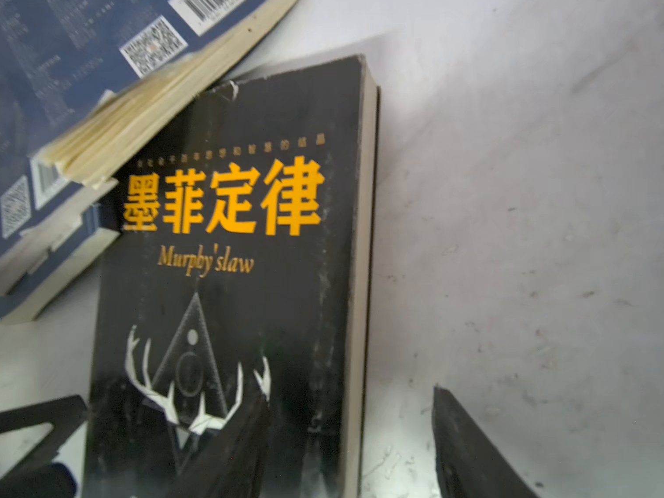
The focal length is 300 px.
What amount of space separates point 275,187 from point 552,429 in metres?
0.121

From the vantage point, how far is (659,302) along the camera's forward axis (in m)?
0.081

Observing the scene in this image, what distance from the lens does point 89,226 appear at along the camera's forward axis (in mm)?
159

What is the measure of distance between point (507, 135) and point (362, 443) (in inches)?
4.67

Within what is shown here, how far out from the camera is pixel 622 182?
8.6 centimetres

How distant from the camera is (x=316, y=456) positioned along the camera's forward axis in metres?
0.103

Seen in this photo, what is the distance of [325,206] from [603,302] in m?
0.092

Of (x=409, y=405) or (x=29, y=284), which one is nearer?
(x=409, y=405)

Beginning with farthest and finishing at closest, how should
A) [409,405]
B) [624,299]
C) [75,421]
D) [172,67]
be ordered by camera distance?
[75,421]
[172,67]
[409,405]
[624,299]

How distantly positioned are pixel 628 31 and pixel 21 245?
279mm

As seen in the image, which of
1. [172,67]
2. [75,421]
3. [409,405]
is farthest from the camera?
[75,421]

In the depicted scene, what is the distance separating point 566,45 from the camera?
0.305 ft

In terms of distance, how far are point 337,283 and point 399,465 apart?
66 mm

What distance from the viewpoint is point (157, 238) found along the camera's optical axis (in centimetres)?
14.5

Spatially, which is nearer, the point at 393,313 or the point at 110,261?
the point at 393,313

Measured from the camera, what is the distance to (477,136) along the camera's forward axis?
10.4cm

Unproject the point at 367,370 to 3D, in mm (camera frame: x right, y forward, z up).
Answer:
(14, 117, -44)

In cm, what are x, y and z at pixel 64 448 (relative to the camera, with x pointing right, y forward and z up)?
(-16.1, 19.3, -11.3)

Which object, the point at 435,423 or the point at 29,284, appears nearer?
the point at 435,423

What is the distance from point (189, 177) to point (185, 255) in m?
0.033

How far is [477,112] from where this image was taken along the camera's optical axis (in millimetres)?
104

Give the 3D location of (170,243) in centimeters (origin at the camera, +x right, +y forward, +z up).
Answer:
(-7.4, 14.1, 0.3)

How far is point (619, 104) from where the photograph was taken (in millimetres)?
87
